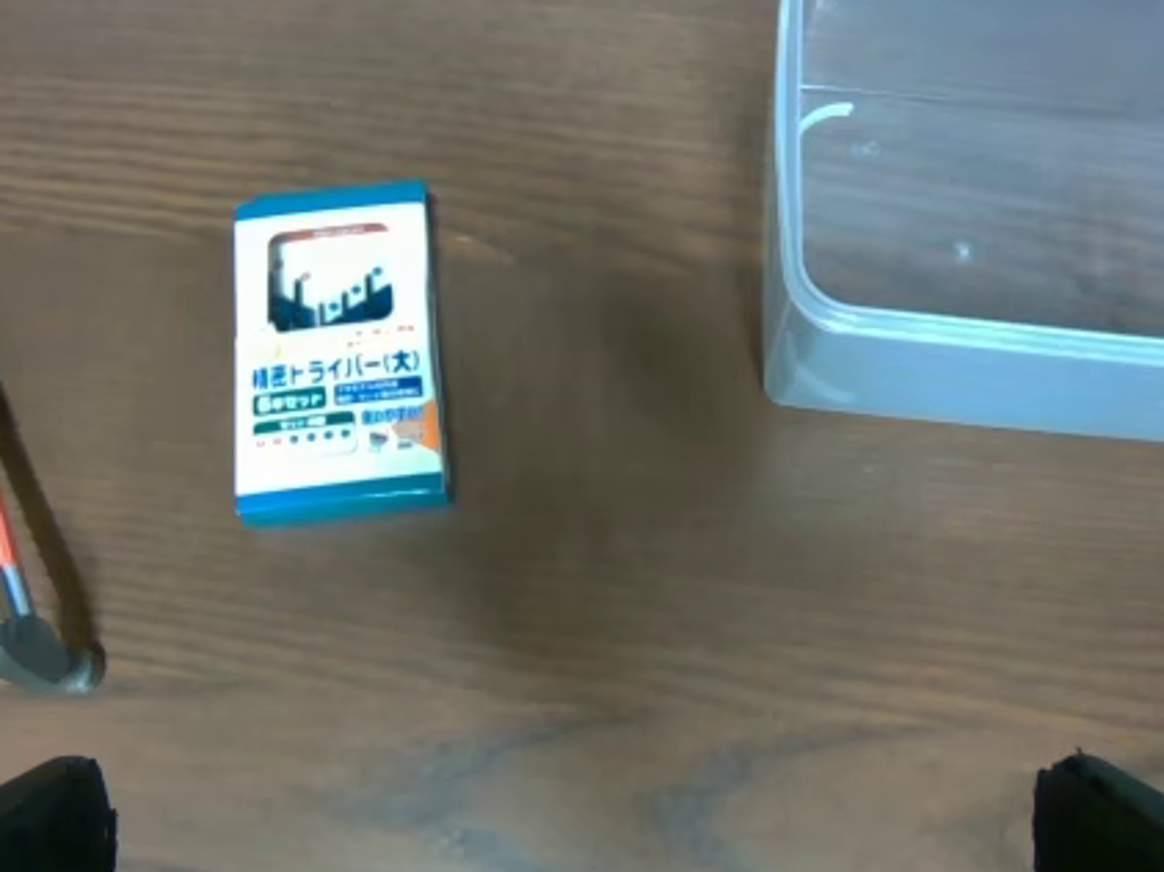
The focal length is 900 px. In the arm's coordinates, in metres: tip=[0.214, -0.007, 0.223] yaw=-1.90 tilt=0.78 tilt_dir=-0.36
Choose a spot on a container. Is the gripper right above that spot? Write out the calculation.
Container: at (1126, 180)
Spot straight below the gripper: (575, 787)
Offset right in the picture ≈ 0.243 m
Offset up in the picture ≈ 0.260 m
Picture right, in the arm's axes = (cos(yaw), sin(yaw)) = (cos(-1.90), sin(-1.90)) = (-0.323, -0.946)
Picture up, in the arm's axes = (-sin(yaw), cos(yaw)) = (0.946, -0.323)
Move = offset right × picture right + offset up × picture up = 0.243 × (-0.323, -0.946) + 0.260 × (0.946, -0.323) = (0.167, -0.314) m
Goal = tip + move = (0.214, -0.007) + (0.167, -0.314) = (0.381, -0.321) m
Length of the move = √(0.167² + (-0.314)²) = 0.356 m
Lined up (within 0.02 m)? 0.356 ≥ 0.02, so no
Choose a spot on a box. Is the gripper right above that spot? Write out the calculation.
Box: at (340, 442)
Spot straight below the gripper: (575, 787)
Offset right in the picture ≈ -0.089 m
Offset up in the picture ≈ 0.119 m
Picture right, in the arm's axes = (cos(yaw), sin(yaw)) = (cos(-1.90), sin(-1.90)) = (-0.323, -0.946)
Picture up, in the arm's axes = (-sin(yaw), cos(yaw)) = (0.946, -0.323)
Move = offset right × picture right + offset up × picture up = -0.089 × (-0.323, -0.946) + 0.119 × (0.946, -0.323) = (0.141, 0.046) m
Goal = tip + move = (0.214, -0.007) + (0.141, 0.046) = (0.355, 0.039) m
Length of the move = √(0.141² + 0.046²) = 0.148 m
Lined up (within 0.02 m)? 0.148 ≥ 0.02, so no
